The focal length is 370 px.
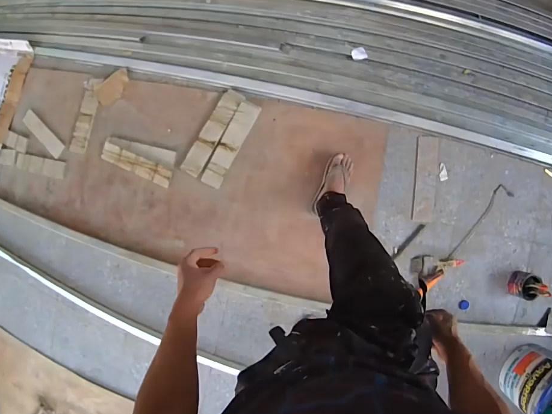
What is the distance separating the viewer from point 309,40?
1.389 metres

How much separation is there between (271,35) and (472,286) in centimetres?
130.5

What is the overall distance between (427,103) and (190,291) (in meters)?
1.170

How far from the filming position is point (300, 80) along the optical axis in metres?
1.385

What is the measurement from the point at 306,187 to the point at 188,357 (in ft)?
3.077

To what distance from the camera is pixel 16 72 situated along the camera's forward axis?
5.016 ft

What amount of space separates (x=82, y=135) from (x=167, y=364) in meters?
1.365

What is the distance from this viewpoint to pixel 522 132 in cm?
125.5

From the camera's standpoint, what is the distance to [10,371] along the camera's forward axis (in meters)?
1.454

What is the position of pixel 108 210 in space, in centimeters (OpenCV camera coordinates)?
(-70.5, 2.9, 145.8)

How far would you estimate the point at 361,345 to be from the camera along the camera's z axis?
1.665 feet

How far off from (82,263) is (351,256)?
1253 millimetres

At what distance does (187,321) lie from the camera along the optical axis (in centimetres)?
53.2

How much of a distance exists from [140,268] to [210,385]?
1.842 ft

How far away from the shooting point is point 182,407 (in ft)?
1.326

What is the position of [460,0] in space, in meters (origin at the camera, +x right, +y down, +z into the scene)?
(0.786, -0.842, 1.240)

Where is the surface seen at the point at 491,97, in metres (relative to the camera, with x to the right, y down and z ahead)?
(0.892, -0.423, 1.289)

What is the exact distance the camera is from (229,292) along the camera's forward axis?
1.394 meters
